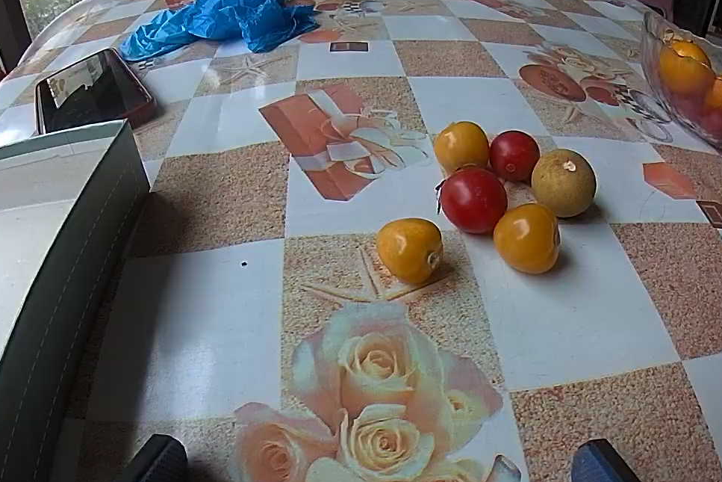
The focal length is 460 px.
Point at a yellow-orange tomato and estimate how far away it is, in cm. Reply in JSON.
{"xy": [528, 232], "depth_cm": 13.8}
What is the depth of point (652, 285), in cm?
14.9
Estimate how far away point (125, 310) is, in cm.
14.0
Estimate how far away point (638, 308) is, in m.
0.142
